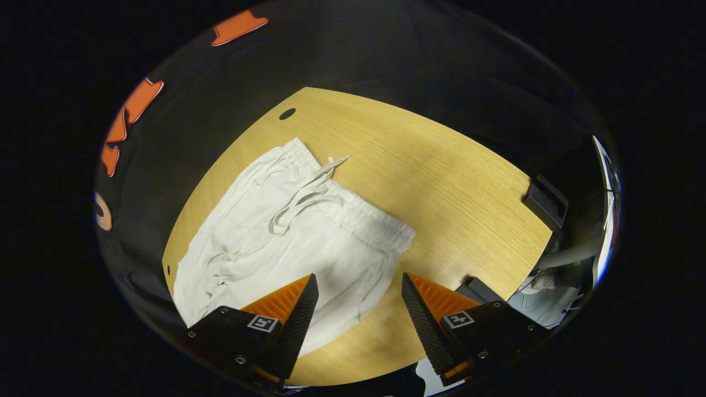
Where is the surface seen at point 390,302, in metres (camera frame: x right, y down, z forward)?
(0.041, 0.128, 0.167)

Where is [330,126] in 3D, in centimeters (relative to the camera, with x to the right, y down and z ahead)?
(-4.8, -17.6, 32.6)

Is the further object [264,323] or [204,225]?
[204,225]

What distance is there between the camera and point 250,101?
1.272 ft

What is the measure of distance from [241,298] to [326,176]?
274mm

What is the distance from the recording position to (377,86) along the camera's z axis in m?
0.52

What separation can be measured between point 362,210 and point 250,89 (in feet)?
1.74

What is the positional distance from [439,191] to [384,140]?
5.20 inches

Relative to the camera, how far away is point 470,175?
202 mm

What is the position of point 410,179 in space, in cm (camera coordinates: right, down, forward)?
(7.5, -3.6, 22.7)

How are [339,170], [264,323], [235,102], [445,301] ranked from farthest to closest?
[235,102] > [339,170] > [445,301] > [264,323]

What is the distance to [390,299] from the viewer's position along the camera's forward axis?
169mm

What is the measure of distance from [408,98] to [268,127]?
51.2 centimetres

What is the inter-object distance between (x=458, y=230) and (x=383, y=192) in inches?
4.36

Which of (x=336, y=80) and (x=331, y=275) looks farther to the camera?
(x=336, y=80)

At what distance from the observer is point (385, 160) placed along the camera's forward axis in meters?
0.25

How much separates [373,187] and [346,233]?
83mm

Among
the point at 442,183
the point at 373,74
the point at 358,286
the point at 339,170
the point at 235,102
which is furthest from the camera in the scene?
the point at 373,74

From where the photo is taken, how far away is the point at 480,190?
7.48 inches

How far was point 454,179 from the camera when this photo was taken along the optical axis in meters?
0.21

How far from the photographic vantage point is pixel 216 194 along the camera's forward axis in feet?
1.17

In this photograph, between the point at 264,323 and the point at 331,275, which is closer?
the point at 264,323

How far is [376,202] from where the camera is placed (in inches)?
8.95
